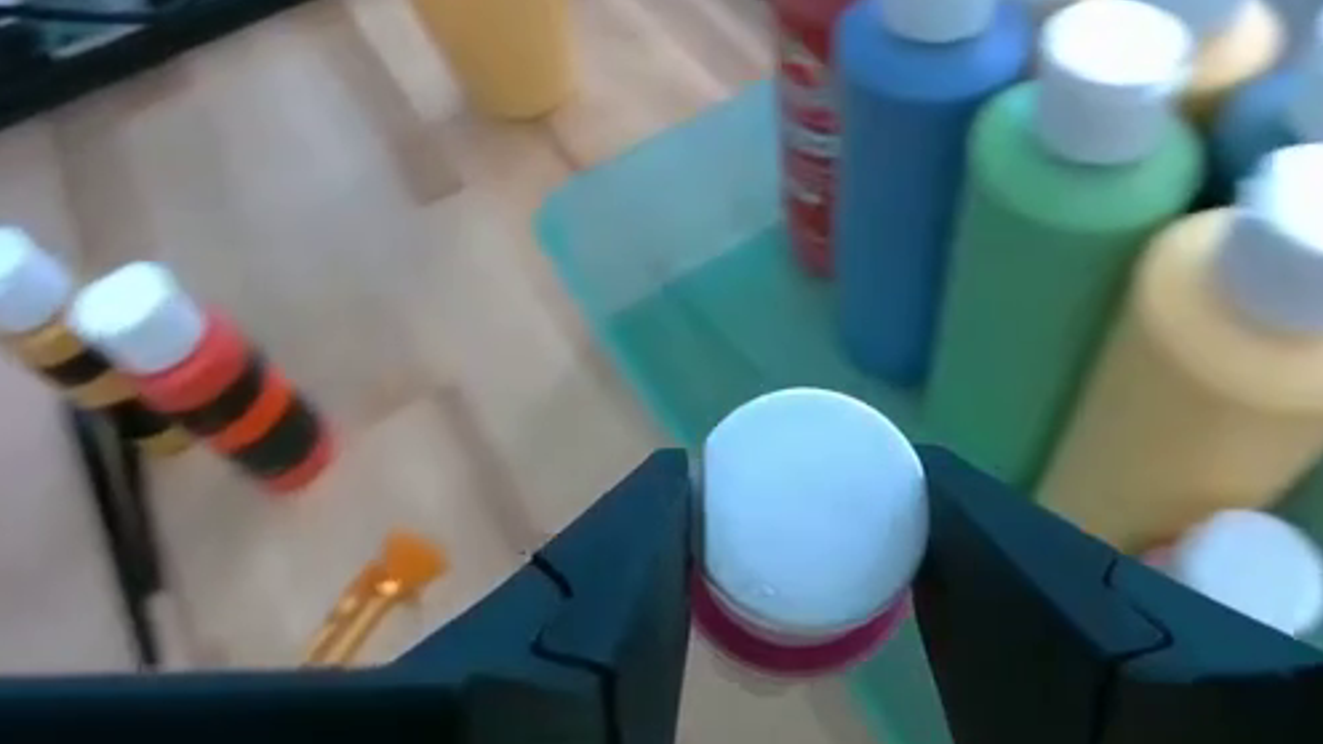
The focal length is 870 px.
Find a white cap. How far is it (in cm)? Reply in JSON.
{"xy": [812, 468], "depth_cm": 9.5}
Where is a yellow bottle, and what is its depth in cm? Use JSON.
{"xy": [1262, 340], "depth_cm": 15.7}
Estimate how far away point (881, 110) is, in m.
0.216
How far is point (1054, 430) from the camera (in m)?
0.252
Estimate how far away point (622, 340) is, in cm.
33.9
